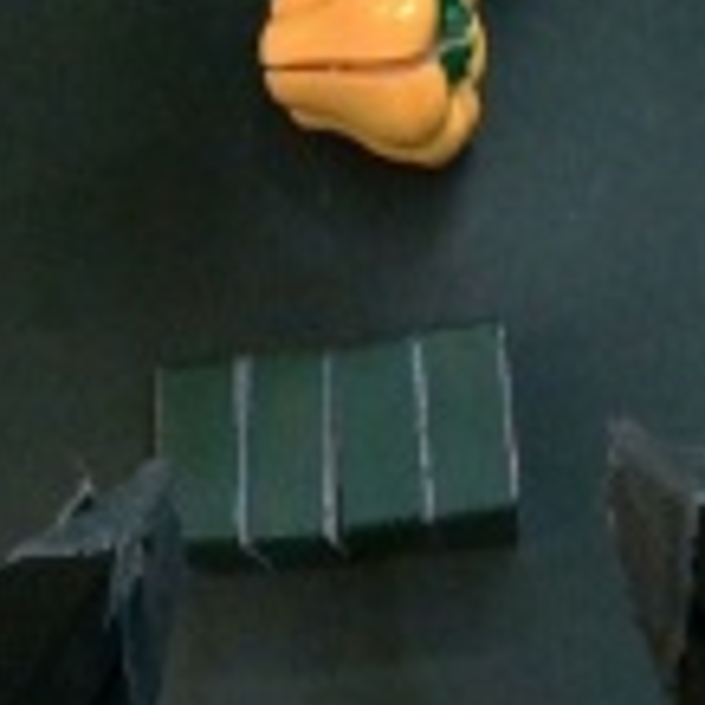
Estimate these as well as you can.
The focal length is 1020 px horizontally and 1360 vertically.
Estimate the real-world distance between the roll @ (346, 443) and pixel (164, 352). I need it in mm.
77 millimetres

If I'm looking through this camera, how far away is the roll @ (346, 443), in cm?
24.9 centimetres

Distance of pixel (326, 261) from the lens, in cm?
30.0 centimetres

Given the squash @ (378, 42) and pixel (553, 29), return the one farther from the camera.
pixel (553, 29)

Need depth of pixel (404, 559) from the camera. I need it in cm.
27.6 centimetres

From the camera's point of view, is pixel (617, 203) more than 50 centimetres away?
nope

